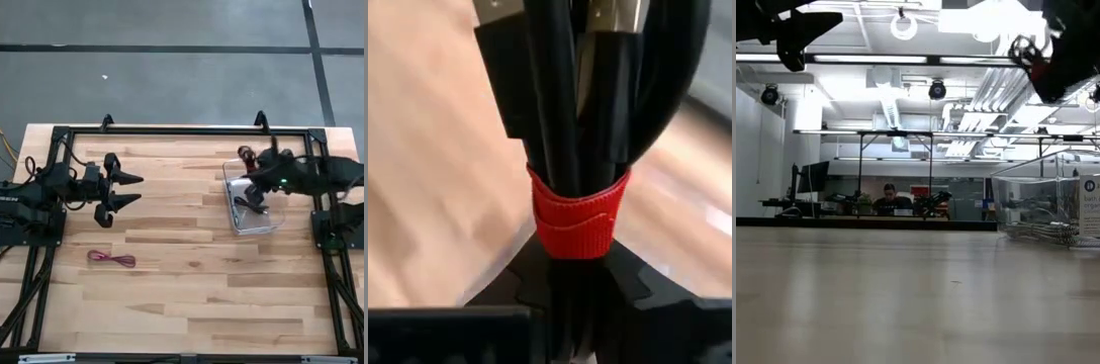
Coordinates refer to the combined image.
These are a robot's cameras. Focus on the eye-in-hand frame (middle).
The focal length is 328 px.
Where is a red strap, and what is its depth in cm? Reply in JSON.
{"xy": [574, 218], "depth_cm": 7.2}
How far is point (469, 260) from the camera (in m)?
0.325
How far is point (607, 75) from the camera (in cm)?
6.4
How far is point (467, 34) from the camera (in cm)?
47.5
